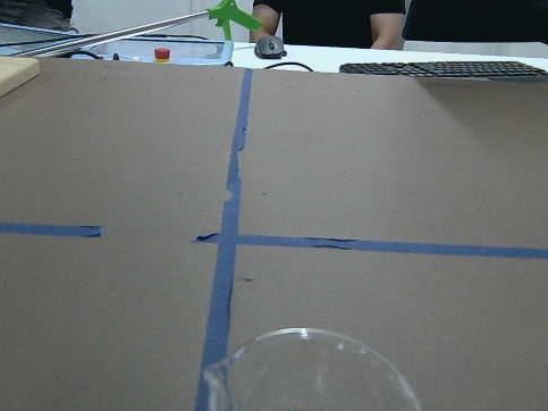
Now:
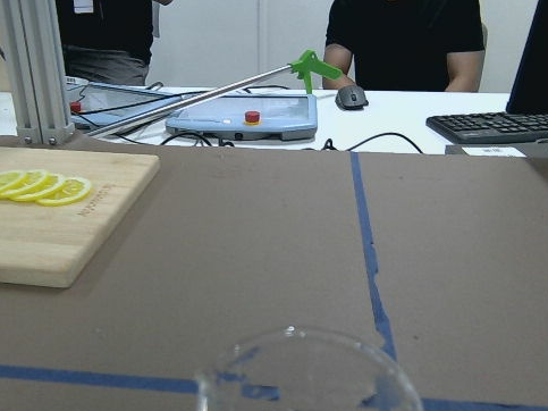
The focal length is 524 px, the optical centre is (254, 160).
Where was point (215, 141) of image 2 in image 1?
hidden
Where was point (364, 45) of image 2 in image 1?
[291, 6]
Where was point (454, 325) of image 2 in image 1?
[306, 185]
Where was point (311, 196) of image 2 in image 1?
[194, 97]
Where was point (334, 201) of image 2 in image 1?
[216, 101]
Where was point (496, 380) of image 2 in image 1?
[334, 223]
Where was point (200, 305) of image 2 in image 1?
[45, 170]
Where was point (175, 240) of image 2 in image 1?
[36, 124]
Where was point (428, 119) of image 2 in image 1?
[341, 66]
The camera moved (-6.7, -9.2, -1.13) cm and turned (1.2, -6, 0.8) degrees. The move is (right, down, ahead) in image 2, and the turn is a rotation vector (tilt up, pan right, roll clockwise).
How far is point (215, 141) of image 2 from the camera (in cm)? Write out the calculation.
In image 1: hidden, so can't triangulate
Depth ~ 97.4 cm
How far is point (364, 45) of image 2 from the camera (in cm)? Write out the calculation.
In image 1: (291, 6)
Lens distortion: small
Without the rotation = (291, 6) rotated by (-1.2, 6, -0.8) degrees = (344, 15)
Parallax in y = 15 - 45 = -30 px
Pixels from centre = 15 - 160 = -145 px
Depth = (focal length * move down - pixels from centre * move ahead) / parallax = (524 * (-9.2) - (-145) * (-1.13)) / (-30) = (-4820.8 - 163.85) / (-30) = -4984.65 / (-30) = 166.2 cm
